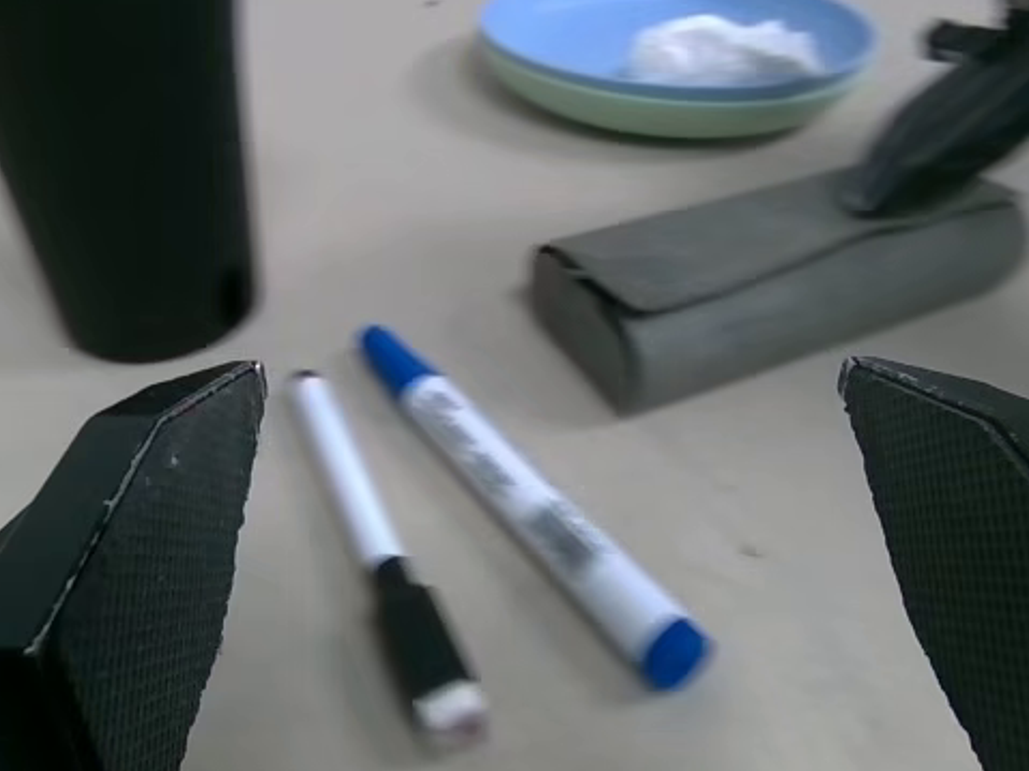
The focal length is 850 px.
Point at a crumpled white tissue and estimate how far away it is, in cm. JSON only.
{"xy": [725, 46], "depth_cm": 36.0}
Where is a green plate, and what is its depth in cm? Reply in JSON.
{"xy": [654, 112], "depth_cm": 35.2}
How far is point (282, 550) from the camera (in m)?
0.189
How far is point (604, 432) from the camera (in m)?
0.223
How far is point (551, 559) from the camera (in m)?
0.179
